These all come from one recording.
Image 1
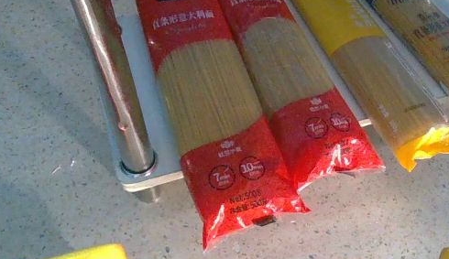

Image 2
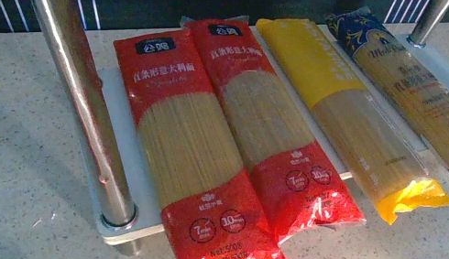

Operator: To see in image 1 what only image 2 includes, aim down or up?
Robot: up
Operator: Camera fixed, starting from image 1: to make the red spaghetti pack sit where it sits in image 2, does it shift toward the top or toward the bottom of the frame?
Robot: toward the bottom
